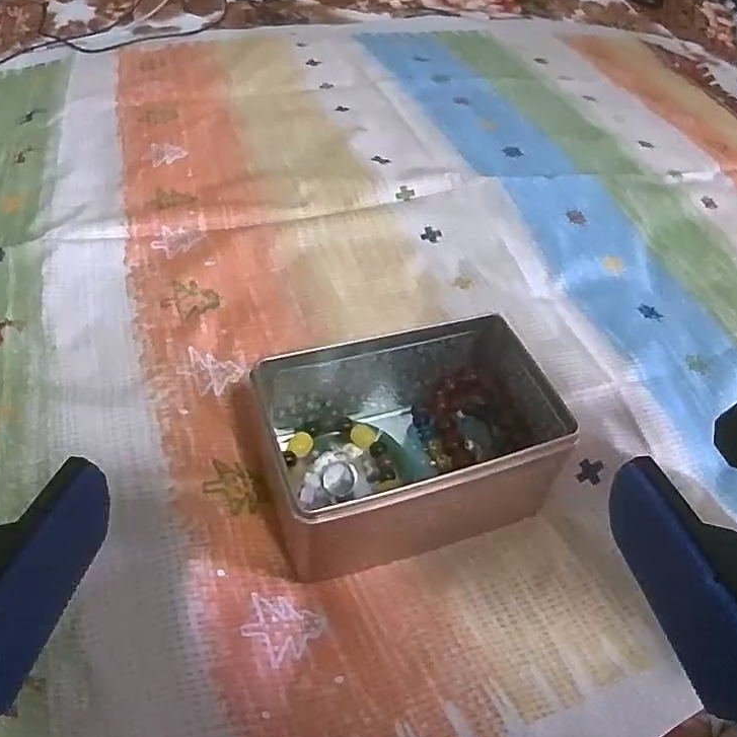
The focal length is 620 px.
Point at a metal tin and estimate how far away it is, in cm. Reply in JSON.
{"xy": [377, 376], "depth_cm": 33.5}
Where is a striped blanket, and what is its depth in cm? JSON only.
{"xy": [11, 271], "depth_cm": 41.3}
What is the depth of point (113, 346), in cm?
37.3
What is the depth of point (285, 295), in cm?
42.7
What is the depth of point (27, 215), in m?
0.464
